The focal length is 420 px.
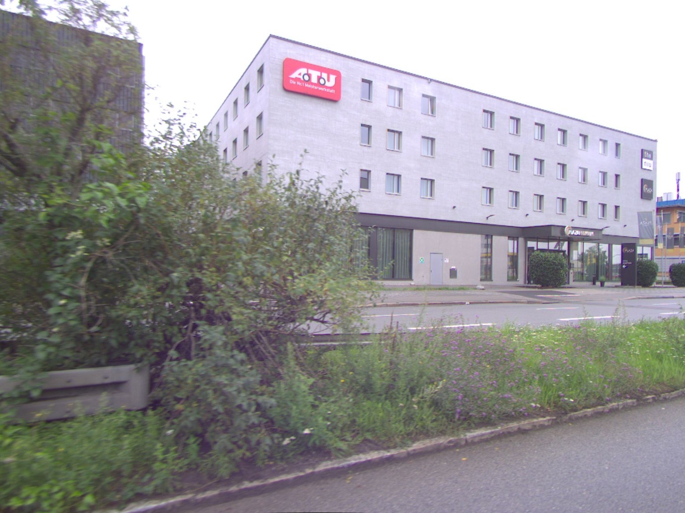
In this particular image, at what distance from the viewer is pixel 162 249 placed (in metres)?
3.19

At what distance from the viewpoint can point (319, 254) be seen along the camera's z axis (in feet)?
13.8

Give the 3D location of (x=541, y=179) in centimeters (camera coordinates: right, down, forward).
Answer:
(1816, -677, 3975)

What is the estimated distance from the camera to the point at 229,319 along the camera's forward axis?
2883 millimetres

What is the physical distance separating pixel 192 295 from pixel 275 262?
2.94 ft

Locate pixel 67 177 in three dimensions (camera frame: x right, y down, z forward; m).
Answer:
(-2.18, -0.60, 3.22)

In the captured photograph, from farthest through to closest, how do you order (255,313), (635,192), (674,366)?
(635,192) > (674,366) > (255,313)

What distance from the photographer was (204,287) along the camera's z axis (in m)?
2.99

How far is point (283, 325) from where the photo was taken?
3.54 m

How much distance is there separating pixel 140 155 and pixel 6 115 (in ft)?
3.14

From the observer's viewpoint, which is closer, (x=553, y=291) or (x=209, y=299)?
(x=209, y=299)

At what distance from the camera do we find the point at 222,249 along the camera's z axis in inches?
126

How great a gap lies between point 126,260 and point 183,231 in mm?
544

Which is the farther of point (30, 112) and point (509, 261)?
point (509, 261)

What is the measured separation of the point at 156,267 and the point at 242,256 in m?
0.69

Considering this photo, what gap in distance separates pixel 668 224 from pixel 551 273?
31188mm

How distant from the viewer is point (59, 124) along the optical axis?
357cm

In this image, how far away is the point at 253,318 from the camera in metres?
3.15

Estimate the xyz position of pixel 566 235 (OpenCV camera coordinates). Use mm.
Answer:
(21314, -1875, 41554)

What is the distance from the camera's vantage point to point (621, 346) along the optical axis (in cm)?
589

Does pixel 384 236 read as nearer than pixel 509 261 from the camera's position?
No

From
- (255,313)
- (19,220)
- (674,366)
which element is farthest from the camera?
(674,366)

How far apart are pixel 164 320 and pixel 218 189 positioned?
117cm
